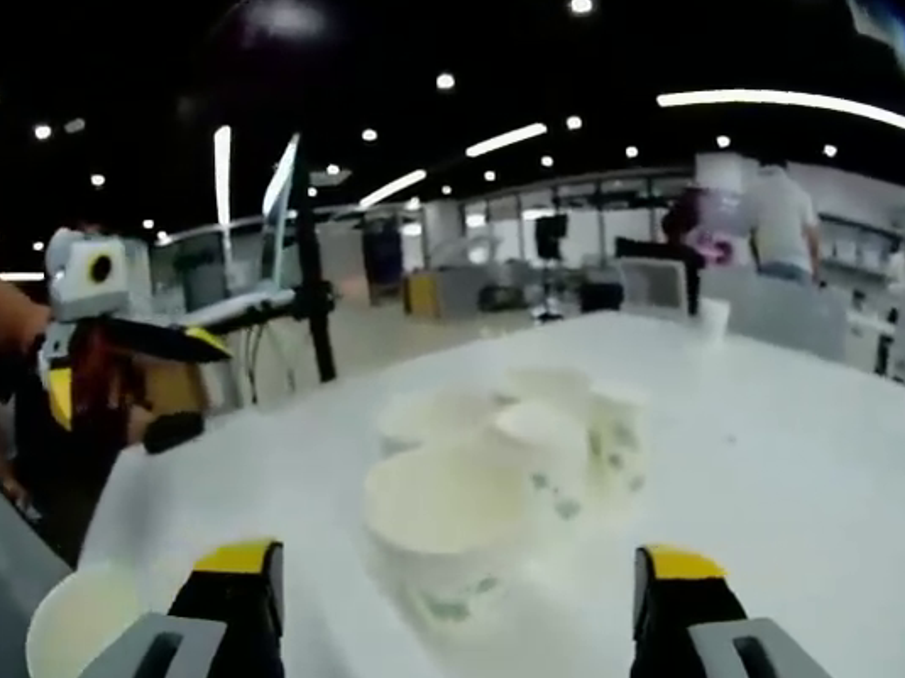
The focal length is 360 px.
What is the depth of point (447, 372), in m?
0.551
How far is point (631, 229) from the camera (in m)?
4.504
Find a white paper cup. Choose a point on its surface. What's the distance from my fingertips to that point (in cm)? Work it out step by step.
Where the fingertips would meet: at (482, 536), depth ≈ 12.8 cm
White paper cup: at (415, 420), depth ≈ 21.6 cm
Forward = object depth − fingertip depth = 21.6 − 12.8 = 8.8 cm
Right of the fingertips ≈ -3.4 cm
Down from the fingertips ≈ -3.7 cm
Straight-line distance = √(forward² + right² + down²) = √(8.8² + (-3.4)² + (-3.7)²) = 10.1 cm
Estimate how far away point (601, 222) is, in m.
4.688
